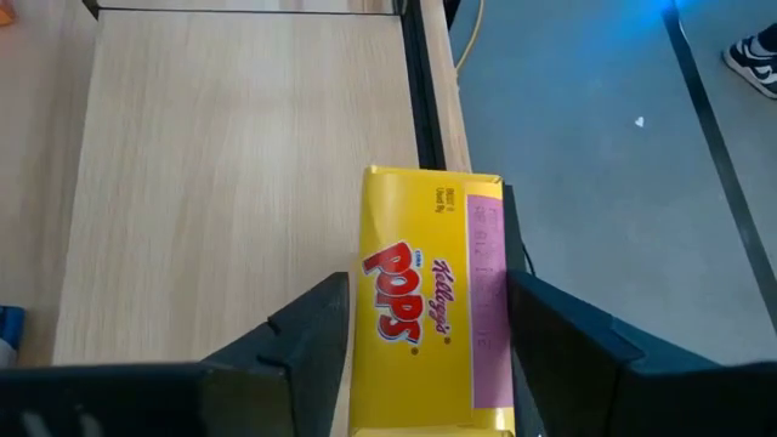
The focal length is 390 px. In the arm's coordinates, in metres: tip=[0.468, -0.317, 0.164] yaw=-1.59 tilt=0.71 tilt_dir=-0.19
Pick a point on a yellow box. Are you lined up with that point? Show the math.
Yellow box: at (427, 308)
Going straight down, the gripper lands at: (432, 286)
Error right in the image ≈ -0.004 m
Error up in the image ≈ -0.007 m
Image right, in the arm's axes = (cos(yaw), sin(yaw)) = (cos(-1.59), sin(-1.59)) = (-0.019, -1.000)
Image up, in the arm's axes = (-sin(yaw), cos(yaw)) = (1.000, -0.019)
Move = error right × image right + error up × image up = -0.004 × (-0.019, -1.000) + (-0.007) × (1.000, -0.019) = (-0.007, 0.004) m
New position = tip + move = (0.468, -0.317) + (-0.007, 0.004) = (0.461, -0.313) m
Distance to move = √((-0.007)² + 0.004²) = 0.008 m
Lined up (within 0.02 m)? 0.008 < 0.02, so yes
